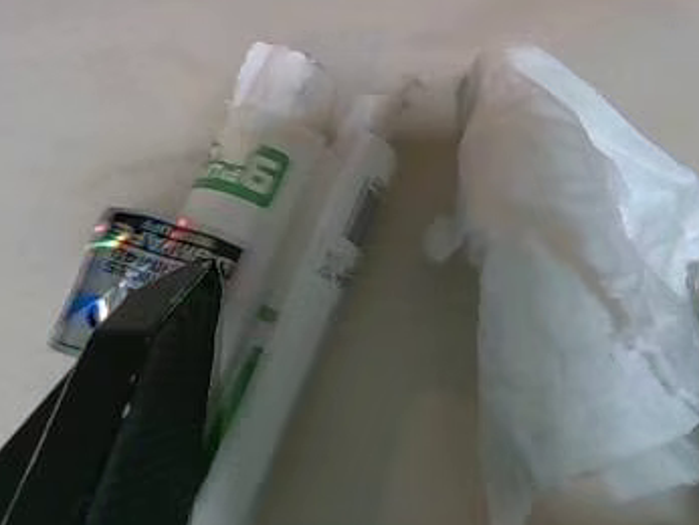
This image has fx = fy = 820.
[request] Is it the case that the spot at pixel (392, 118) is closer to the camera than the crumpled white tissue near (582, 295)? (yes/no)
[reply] No.
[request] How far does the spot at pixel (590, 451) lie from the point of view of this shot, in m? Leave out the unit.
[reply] 0.095
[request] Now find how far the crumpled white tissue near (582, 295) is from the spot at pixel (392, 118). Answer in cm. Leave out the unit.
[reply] 5.8
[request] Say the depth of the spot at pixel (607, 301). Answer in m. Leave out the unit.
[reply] 0.097
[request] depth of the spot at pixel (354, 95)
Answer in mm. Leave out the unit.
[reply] 143
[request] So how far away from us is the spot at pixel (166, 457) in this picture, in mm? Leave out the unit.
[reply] 85
